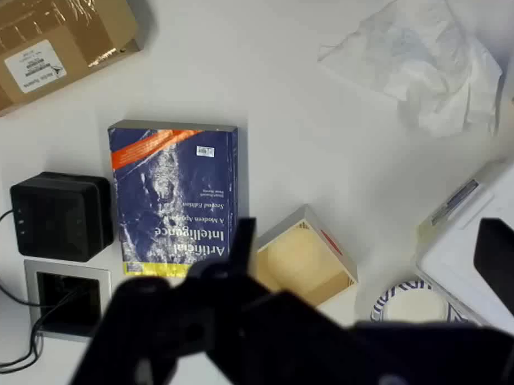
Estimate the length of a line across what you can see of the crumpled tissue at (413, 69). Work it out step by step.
True span ≈ 21.2 cm
Edges: (371, 15), (462, 132)
Apparent span = √((462 - 371)² + (132 - 15)²) = 148 px
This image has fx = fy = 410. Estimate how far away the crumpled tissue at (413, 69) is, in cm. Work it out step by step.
Depth = focal length × true span / apparent span = 410 × 21.2 / 148 = 58.7 cm
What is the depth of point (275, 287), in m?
0.703
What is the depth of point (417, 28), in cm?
54.8
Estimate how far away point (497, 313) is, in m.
0.493
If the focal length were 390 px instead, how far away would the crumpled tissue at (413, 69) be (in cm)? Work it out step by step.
Depth = focal length × true span / apparent span = 390 × 21.2 / 148 = 55.9 cm
